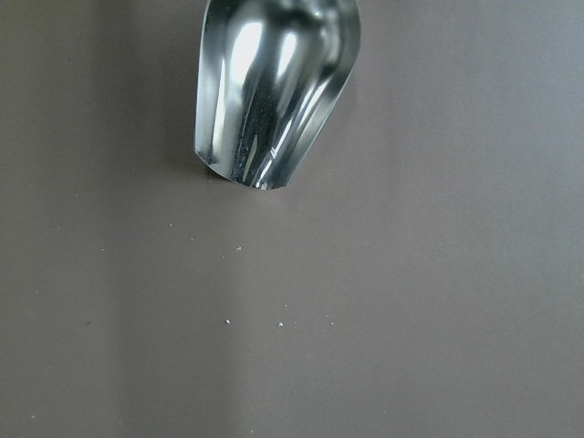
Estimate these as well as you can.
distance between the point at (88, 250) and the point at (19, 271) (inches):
2
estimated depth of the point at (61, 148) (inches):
12
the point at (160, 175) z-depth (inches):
12
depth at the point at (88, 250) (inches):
12
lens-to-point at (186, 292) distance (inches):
12
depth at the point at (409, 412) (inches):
13
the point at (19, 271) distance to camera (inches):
12
